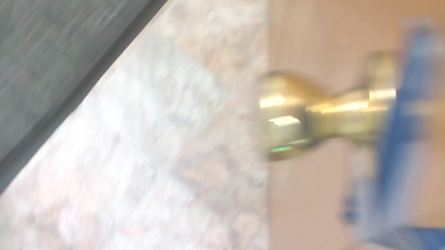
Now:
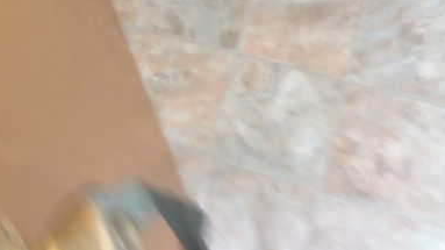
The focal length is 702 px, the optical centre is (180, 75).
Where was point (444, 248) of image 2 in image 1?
out of view
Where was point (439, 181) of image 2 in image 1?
out of view
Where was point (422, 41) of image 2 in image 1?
out of view
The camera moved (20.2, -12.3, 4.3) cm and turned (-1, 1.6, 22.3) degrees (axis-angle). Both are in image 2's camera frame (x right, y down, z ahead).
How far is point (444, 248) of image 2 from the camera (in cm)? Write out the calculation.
Same point in image 1: out of view, so can't triangulate
Depth ≈ 118.2 cm
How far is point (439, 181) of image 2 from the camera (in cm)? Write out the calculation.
Same point in image 1: out of view, so can't triangulate
Depth ≈ 120.9 cm
